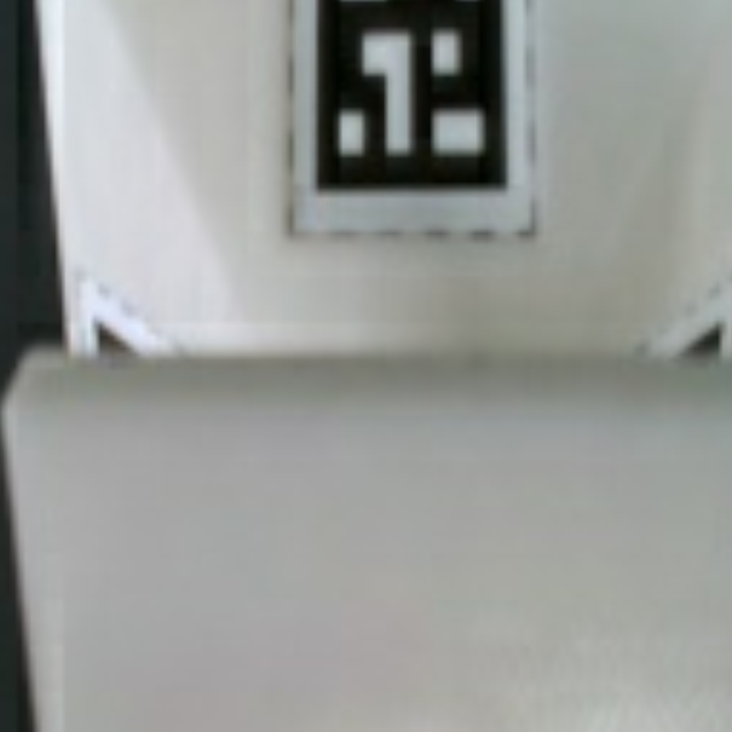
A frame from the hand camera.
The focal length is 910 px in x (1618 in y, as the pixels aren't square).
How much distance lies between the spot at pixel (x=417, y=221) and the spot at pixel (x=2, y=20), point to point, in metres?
Around 0.07 m
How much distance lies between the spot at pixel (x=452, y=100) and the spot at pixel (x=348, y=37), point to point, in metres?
Around 0.01 m
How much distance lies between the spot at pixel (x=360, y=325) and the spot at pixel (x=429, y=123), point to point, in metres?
Around 0.01 m
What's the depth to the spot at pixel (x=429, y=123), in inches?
Around 3 in
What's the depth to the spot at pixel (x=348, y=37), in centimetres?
Around 8 cm
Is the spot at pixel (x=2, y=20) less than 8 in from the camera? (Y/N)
Y
